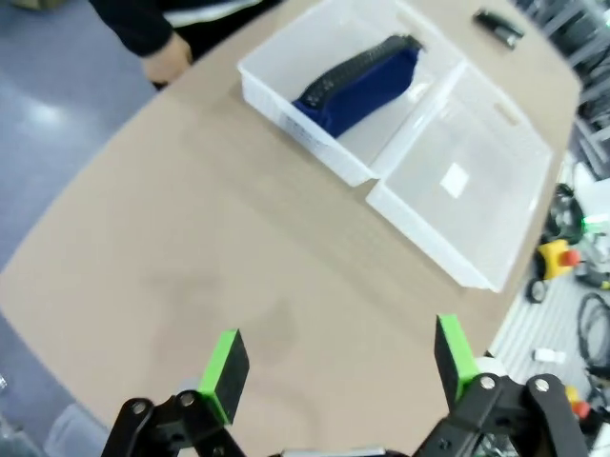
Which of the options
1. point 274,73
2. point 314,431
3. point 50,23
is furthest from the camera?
point 50,23

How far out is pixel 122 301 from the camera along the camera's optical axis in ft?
1.189

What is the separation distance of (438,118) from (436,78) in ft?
0.257

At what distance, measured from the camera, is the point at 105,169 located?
382mm

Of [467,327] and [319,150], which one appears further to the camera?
[467,327]

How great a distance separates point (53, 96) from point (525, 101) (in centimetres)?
181.8

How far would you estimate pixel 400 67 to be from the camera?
43.2 centimetres

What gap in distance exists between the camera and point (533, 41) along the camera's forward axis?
64.2 centimetres

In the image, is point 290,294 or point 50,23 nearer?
point 290,294

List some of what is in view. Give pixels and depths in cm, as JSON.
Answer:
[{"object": "navy pouch", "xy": [363, 82], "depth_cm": 40.6}, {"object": "black stapler", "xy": [498, 24], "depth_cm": 56.6}]

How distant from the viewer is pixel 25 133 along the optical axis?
1184mm

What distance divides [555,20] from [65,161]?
278.3cm

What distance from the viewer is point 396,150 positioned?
16.03 inches

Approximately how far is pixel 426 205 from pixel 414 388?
0.841 feet

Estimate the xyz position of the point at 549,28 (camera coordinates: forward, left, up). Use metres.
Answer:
(1.511, -1.549, 1.311)

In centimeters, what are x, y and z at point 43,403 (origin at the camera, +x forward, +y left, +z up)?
(100.9, 108.9, -70.2)

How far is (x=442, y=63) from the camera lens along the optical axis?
0.485 m

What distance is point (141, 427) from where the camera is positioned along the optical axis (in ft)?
0.271
